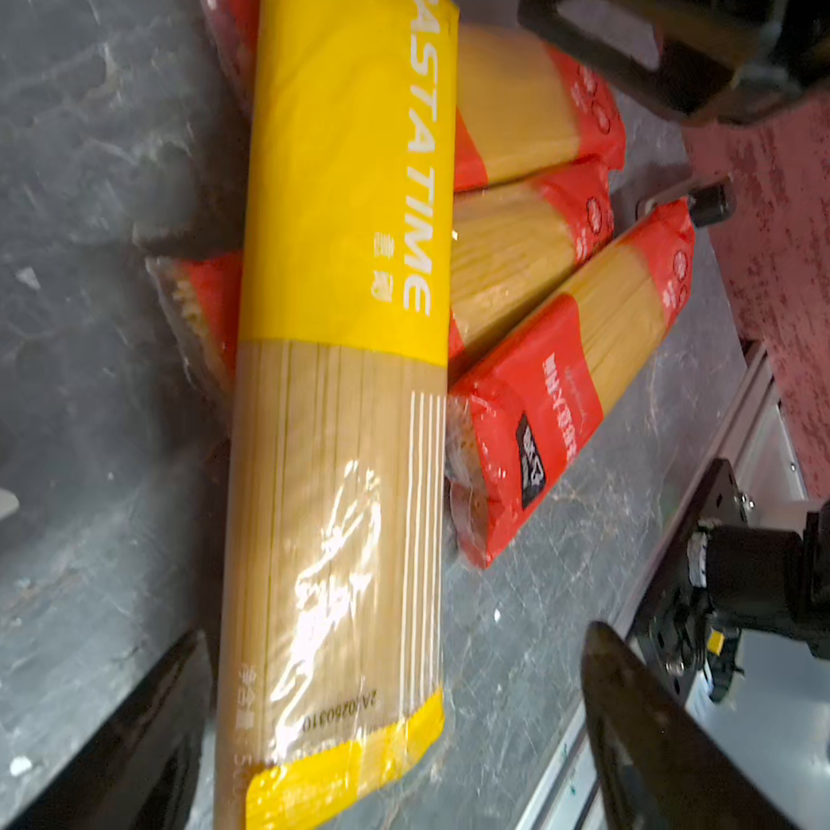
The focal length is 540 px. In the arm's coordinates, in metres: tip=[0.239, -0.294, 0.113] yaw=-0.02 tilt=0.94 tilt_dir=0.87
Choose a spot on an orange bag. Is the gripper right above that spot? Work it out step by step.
Orange bag: at (531, 401)
Going straight down, the gripper lands at: (175, 576)
Offset right in the image ≈ 0.146 m
Offset up in the image ≈ 0.059 m
Image right, in the arm's axes = (cos(yaw), sin(yaw)) = (cos(-0.02), sin(-0.02)) = (1.000, -0.020)
Image up, in the arm's axes = (-sin(yaw), cos(yaw)) = (0.020, 1.000)
Move = offset right · image right + offset up · image up = 0.146 · (1.000, -0.020) + 0.059 · (0.020, 1.000) = (0.147, 0.056) m
Goal = tip + move = (0.239, -0.294) + (0.147, 0.056) = (0.386, -0.238) m
Distance to move = √(0.147² + 0.056²) = 0.157 m
Lined up (within 0.02 m)? 0.157 ≥ 0.02, so no
